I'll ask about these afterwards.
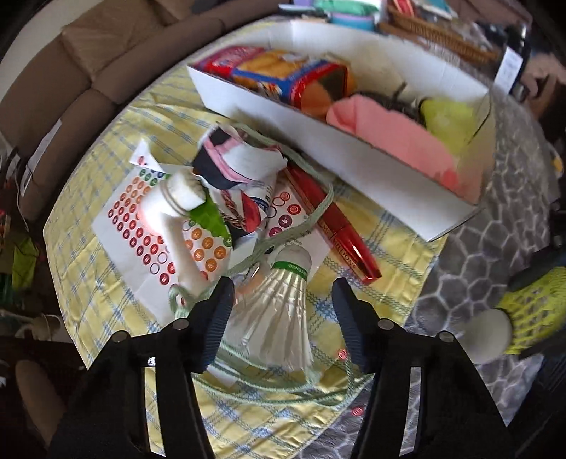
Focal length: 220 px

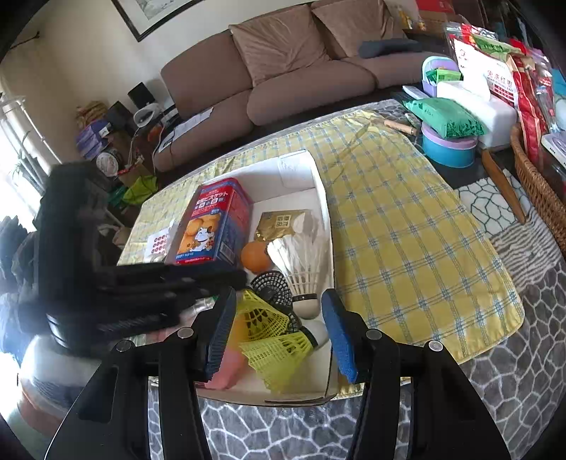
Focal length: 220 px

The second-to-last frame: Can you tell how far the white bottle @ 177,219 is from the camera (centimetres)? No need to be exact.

17

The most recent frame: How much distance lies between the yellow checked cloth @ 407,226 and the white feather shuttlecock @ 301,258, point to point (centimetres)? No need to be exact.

15

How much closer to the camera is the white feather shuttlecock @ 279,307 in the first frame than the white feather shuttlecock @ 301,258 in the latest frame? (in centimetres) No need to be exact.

9

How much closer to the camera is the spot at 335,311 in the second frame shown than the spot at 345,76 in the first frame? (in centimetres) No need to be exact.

6

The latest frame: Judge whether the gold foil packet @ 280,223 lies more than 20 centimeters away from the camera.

yes

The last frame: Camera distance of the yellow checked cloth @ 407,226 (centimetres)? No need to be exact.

24

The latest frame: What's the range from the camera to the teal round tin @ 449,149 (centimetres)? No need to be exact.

24

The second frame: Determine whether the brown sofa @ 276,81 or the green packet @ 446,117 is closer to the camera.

green packet

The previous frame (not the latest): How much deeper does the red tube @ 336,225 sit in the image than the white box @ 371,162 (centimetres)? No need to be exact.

3

